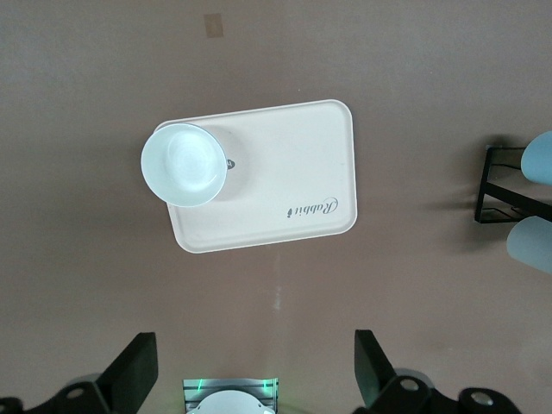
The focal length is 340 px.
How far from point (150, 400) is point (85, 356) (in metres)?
0.16

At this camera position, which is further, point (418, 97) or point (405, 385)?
point (418, 97)

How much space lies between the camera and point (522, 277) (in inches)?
24.89

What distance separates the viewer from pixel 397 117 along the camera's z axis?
0.52 m

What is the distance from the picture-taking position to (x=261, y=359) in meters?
0.66

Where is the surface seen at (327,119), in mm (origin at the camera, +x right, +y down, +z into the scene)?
(75, -141, 515)

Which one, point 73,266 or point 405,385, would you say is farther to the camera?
point 73,266

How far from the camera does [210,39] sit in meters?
0.47

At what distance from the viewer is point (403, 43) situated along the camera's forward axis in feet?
1.59

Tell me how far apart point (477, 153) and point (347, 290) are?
32.2cm

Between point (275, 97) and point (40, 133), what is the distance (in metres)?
0.36

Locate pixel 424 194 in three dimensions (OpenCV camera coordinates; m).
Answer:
(0.248, -0.028, 0.567)

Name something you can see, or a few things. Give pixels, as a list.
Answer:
- light blue cup (542, 160)

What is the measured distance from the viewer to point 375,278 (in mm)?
614

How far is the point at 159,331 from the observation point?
0.62 meters

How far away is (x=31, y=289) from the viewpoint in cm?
58.2

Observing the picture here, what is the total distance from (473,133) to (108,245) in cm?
63.1

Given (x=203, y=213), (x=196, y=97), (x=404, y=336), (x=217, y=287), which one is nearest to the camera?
(x=196, y=97)
